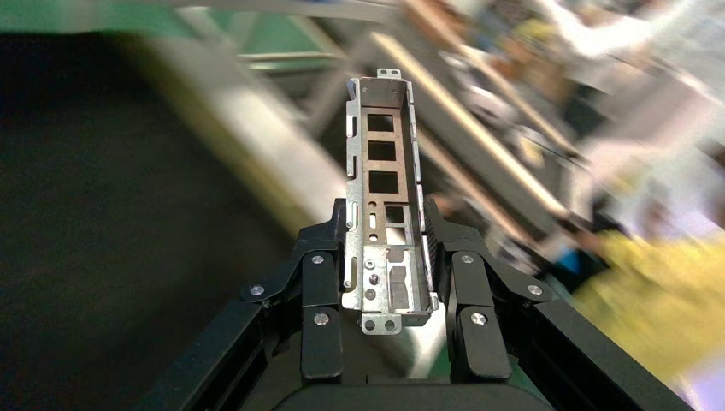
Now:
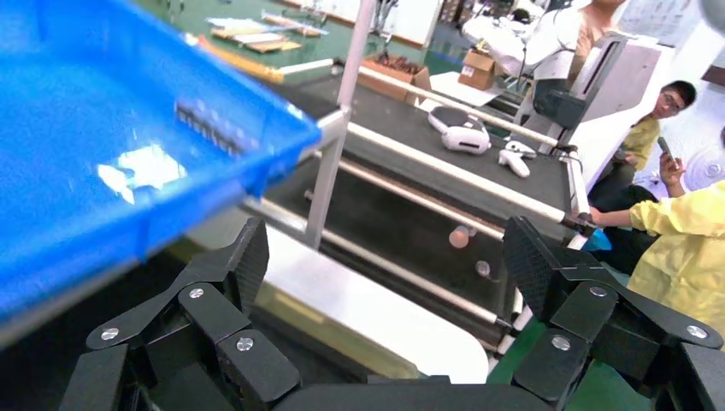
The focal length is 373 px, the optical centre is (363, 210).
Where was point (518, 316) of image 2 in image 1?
hidden
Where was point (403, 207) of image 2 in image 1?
hidden
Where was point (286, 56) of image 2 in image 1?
out of view
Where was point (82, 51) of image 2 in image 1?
out of view
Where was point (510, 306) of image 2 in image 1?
hidden
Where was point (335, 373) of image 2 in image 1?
hidden
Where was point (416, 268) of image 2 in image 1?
hidden
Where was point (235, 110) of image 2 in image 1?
out of view
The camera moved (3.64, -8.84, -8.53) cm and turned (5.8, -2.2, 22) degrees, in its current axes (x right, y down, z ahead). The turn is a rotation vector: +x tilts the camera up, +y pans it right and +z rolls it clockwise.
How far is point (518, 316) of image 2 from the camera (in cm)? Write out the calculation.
Match in image 1: hidden, so can't triangulate
Depth ≈ 115.1 cm
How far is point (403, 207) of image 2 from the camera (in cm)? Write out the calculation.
Match in image 1: hidden, so can't triangulate
Depth ≈ 163.7 cm
